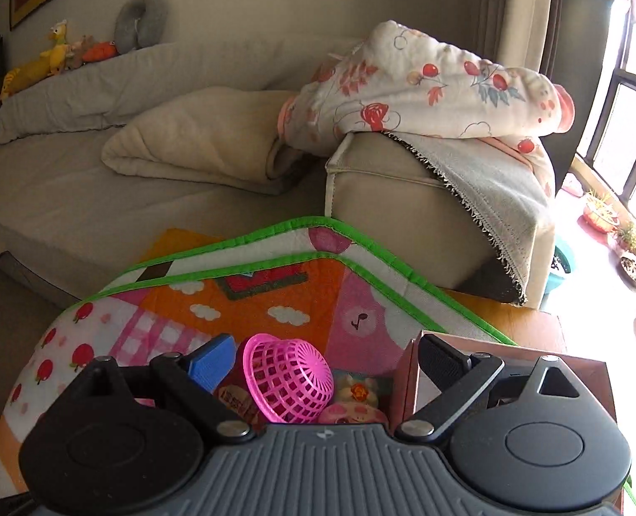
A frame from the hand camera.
The distance between the lens and the spot at 353,151 is 30 centimetres.
A string stretched from the spot at 457,145 to the spot at 227,283 would measure 29 centimetres.
The z-distance from the camera to the spot at 339,2 is 78 centimetres.
The direct distance between the spot at 334,488 and the spot at 360,211 works out to 29 centimetres.
In camera coordinates, the spot at 457,145 has a depth of 31 centimetres.
The z-distance from the camera to the spot at 360,211 is 31 centimetres.
Looking at the spot at 448,87 and the spot at 334,488, the camera sits closer to the spot at 334,488.
